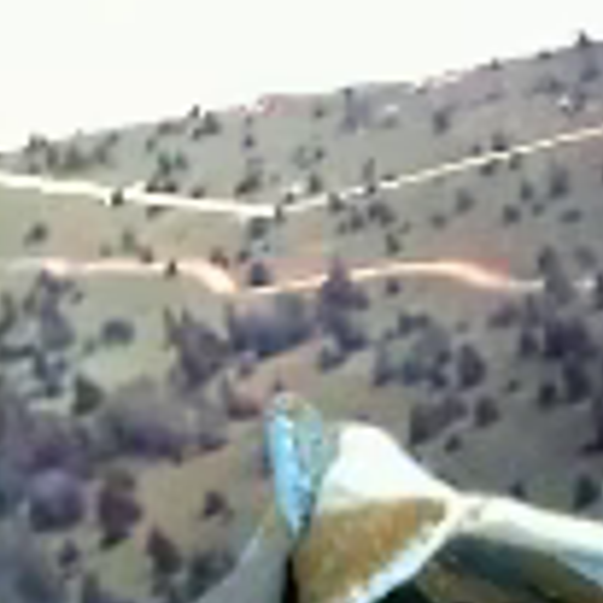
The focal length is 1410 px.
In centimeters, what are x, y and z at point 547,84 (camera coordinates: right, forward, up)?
(8.8, 50.8, 7.7)

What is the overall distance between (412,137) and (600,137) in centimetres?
7.2

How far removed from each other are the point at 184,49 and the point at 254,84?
2.6cm

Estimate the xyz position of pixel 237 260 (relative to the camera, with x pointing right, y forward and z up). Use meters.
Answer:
(-0.022, 0.474, 0.014)

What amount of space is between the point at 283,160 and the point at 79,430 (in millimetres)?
114

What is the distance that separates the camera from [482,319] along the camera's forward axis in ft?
1.63

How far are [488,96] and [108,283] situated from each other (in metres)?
0.15

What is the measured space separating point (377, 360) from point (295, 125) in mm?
85

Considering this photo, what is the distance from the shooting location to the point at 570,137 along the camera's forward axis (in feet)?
1.67

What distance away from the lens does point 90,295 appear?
0.46 meters

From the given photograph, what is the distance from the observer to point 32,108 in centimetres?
45.8

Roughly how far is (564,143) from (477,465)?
120 millimetres

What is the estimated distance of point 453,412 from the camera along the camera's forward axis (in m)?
0.49

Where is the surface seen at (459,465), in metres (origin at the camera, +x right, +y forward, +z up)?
(0.055, 0.488, -0.057)

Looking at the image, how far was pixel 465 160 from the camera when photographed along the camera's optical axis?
0.50 meters

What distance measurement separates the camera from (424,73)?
0.49m

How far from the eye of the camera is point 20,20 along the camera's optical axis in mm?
457

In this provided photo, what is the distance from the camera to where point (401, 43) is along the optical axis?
0.49 meters
